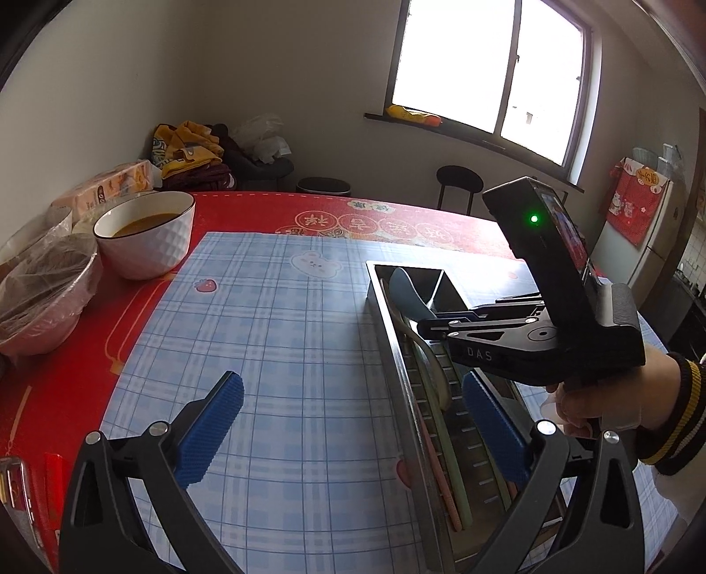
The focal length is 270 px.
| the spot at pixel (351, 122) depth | 1.035m |
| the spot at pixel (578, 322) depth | 0.096m |
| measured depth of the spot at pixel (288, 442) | 0.161m |
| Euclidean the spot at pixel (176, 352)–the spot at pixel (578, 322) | 0.285m |
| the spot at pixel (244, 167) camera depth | 0.815m |
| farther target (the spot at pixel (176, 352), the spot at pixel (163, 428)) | the spot at pixel (176, 352) |
